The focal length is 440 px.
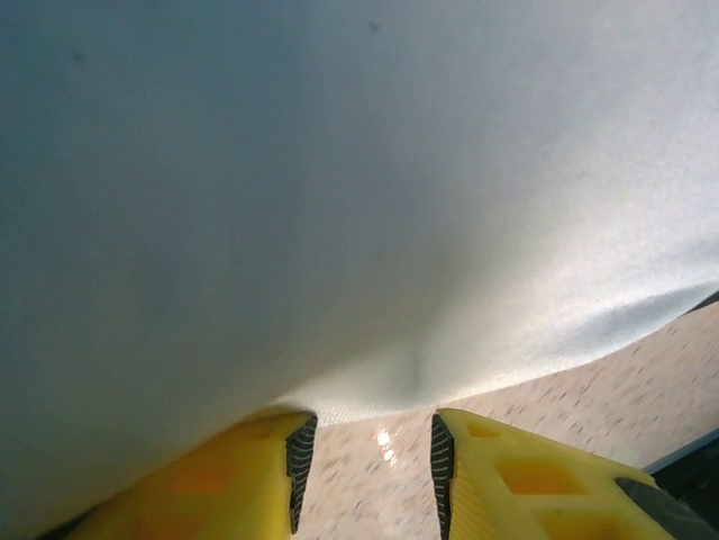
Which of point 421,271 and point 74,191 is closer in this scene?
point 74,191

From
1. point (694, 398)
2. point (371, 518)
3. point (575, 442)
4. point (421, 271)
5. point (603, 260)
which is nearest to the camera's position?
point (421, 271)

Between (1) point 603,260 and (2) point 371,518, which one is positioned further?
(2) point 371,518

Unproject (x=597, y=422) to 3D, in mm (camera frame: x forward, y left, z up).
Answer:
(188, -103, -66)

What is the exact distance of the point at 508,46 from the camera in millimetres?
62

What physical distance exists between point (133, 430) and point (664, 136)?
111 millimetres

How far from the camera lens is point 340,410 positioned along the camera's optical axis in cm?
9.3

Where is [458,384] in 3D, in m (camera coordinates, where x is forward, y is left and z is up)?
(0.107, -0.024, -0.028)

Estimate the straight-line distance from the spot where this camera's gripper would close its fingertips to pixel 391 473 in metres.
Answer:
0.044

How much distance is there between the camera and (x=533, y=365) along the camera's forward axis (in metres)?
0.116

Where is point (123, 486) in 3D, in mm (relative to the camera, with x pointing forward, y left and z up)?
(60, 33, -30)

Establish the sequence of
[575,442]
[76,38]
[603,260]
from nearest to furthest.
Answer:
[76,38] < [603,260] < [575,442]

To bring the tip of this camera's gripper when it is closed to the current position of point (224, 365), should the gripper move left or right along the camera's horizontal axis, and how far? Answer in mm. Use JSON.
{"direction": "left", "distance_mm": 23}

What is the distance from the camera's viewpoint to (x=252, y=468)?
0.214 ft

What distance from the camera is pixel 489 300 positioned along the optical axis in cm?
9.3

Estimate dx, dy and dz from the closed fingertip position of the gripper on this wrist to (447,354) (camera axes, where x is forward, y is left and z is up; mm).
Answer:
(5, -19, 15)

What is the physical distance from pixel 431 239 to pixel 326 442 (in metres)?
0.058

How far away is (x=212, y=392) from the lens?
0.072 meters

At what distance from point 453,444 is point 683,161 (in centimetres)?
7.8

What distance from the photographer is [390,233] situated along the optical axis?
72 millimetres

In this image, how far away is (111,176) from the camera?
50 millimetres

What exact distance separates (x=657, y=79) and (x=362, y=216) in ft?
0.197

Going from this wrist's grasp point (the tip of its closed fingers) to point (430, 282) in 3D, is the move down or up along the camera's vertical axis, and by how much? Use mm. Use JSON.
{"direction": "up", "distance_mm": 32}

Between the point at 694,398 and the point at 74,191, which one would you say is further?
the point at 694,398

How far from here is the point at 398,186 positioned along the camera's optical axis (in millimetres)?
68

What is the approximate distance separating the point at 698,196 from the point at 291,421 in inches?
4.16

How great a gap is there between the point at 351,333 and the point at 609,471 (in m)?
0.045
